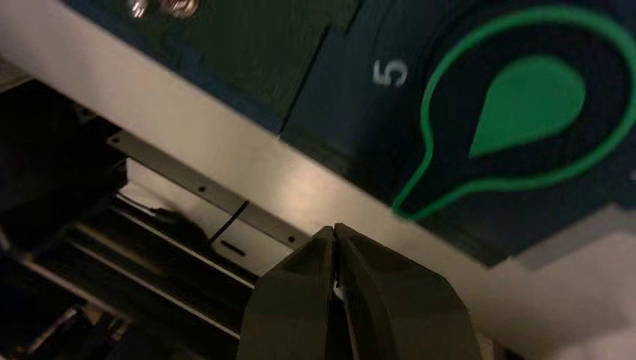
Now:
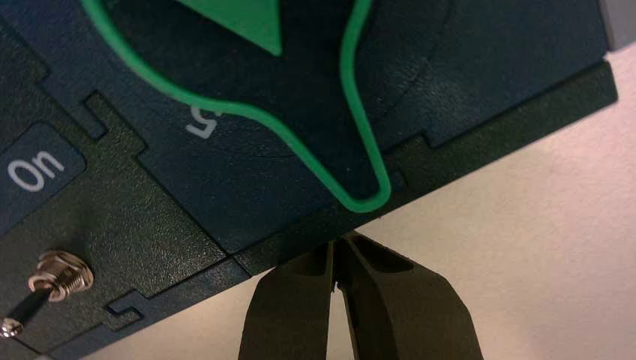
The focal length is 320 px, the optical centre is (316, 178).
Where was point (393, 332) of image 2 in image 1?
on the gripper
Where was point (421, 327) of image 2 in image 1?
on the gripper
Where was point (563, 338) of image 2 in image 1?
out of view
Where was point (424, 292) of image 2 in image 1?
on the gripper
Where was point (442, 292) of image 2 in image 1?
on the gripper
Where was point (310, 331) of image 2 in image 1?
on the gripper
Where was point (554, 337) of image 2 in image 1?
out of view
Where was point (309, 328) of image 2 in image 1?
on the gripper
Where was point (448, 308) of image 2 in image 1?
on the gripper
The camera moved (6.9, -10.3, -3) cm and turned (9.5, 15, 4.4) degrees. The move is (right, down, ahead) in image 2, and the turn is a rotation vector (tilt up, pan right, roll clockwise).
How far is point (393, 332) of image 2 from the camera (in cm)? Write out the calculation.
Same point in image 1: it moves with the camera, so can't triangulate
Estimated depth: about 6.9 cm
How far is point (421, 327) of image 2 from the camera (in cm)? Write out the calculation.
Same point in image 1: it moves with the camera, so can't triangulate
Estimated depth: about 7.0 cm
